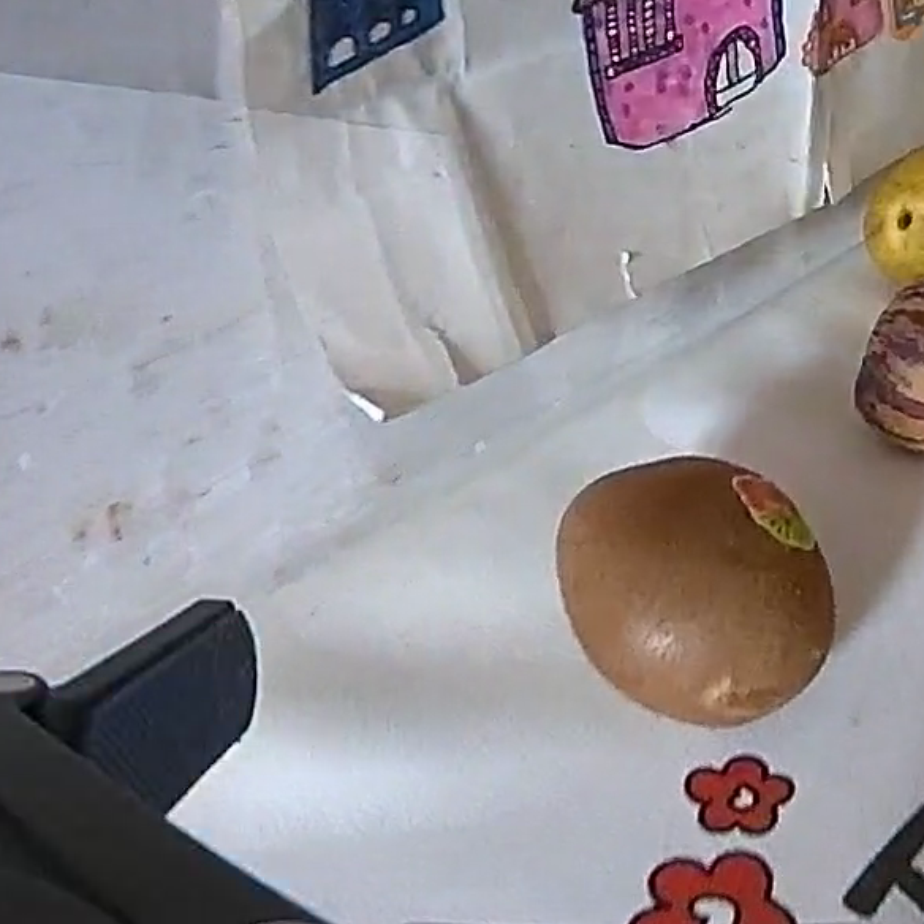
Operator: If one arm comes in from the left edge of the photo and another from the right, which arm is nearer to the kiwi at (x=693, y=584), right or left?
Robot: right
Operator: Pushing the kiwi rightward: does that bring it nearer the image centre?
Robot: no
